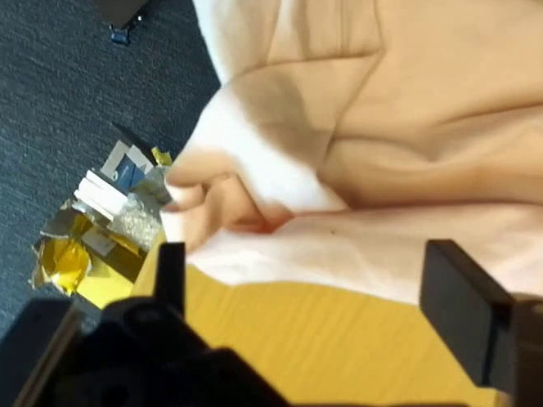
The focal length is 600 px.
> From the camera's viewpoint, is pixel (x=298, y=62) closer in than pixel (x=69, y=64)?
Yes.
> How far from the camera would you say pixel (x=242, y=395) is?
About 9.0 cm.
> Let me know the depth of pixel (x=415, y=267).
About 24.4 cm.
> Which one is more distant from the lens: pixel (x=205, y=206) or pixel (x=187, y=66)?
Pixel (x=187, y=66).
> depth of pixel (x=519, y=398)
About 9.4 cm.
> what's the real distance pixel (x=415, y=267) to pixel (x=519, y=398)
About 15.2 cm.
